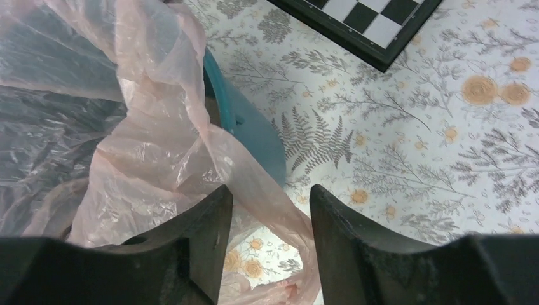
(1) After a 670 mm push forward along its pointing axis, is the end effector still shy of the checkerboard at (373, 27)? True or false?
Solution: false
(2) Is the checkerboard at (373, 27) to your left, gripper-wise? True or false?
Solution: false
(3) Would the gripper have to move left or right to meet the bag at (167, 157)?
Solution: left
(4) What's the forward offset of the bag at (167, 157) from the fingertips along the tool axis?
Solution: 2.2 cm
